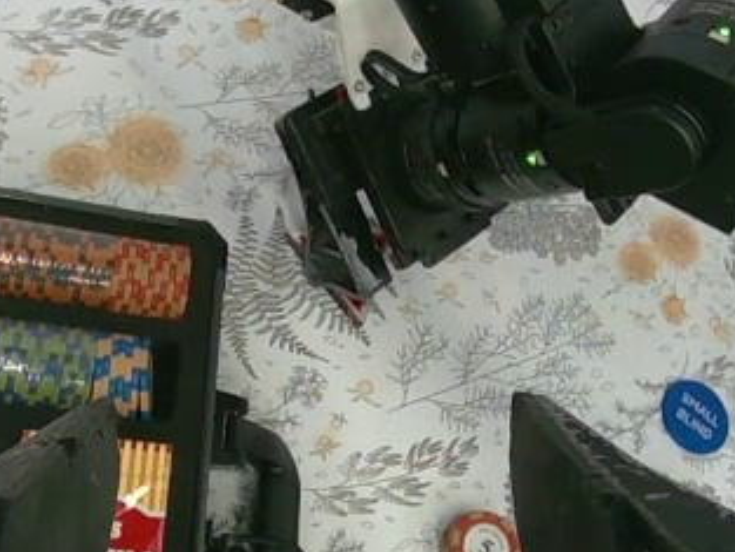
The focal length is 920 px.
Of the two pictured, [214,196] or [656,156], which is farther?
[214,196]

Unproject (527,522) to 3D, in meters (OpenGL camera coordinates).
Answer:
(0.024, -0.037, -0.137)

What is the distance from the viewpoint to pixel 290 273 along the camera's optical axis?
53.7 centimetres

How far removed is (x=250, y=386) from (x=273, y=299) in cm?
5.4

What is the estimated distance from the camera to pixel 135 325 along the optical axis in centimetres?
43.7

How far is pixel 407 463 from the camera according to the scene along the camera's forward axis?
0.52 metres

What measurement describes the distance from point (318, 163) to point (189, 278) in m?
0.08

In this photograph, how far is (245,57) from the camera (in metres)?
0.59

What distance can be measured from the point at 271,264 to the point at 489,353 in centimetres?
14.4

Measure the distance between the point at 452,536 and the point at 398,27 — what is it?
0.26 m

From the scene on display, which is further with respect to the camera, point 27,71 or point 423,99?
point 27,71

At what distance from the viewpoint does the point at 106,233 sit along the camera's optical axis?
17.53 inches

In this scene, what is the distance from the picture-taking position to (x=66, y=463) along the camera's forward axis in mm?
115

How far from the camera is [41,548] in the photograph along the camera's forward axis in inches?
4.15

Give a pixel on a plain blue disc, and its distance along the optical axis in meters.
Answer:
[698, 414], 0.597 meters

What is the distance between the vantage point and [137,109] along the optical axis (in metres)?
0.55

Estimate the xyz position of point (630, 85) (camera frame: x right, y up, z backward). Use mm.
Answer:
(90, 66, -324)

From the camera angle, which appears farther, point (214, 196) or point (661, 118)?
point (214, 196)
